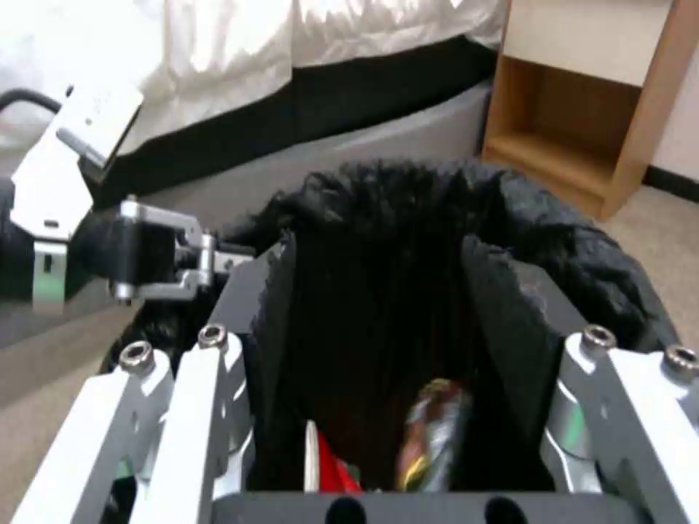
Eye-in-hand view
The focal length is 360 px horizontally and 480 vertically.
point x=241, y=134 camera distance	0.72 m
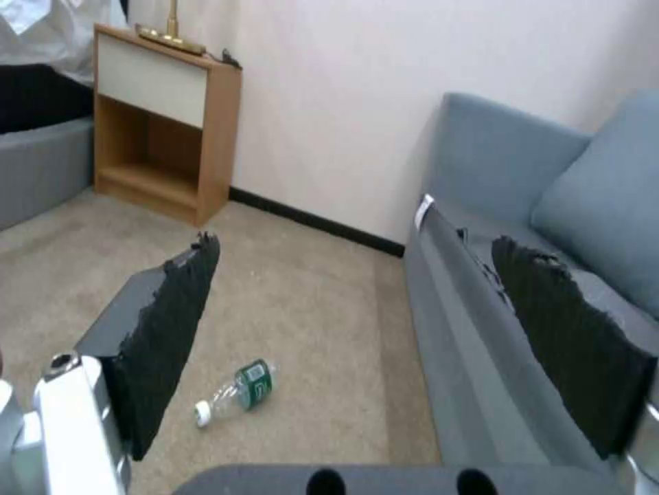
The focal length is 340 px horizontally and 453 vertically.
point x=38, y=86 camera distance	0.99 m
